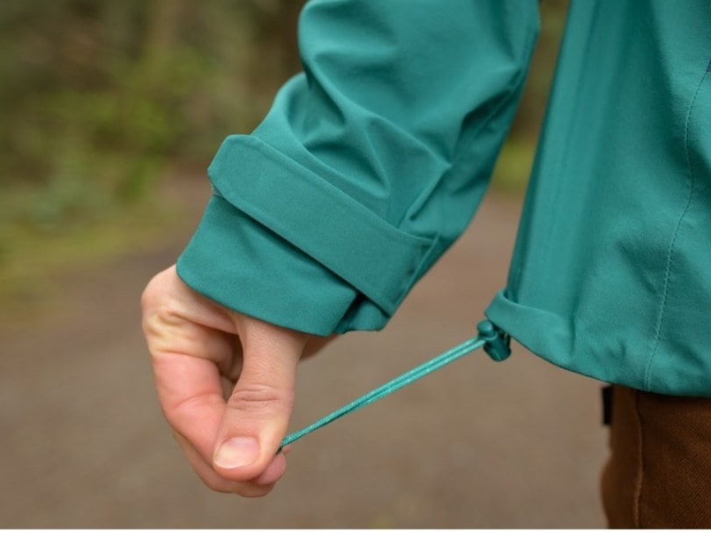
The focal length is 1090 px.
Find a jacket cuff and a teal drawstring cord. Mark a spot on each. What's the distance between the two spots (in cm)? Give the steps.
Jacket cuff: at (267, 277), depth ~ 42.7 cm
Teal drawstring cord: at (415, 373), depth ~ 45.7 cm
Offset in the image plane ~ 7.0 cm
Depth offset = 45.7 - 42.7 = 3.0 cm
Total distance = sqrt(offset in the image plane**2 + depth offset**2) = sqrt(7.0**2 + 3.0**2) = 7.6 cm
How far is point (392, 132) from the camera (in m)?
0.446
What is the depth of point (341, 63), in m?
0.446
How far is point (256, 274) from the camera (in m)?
0.428
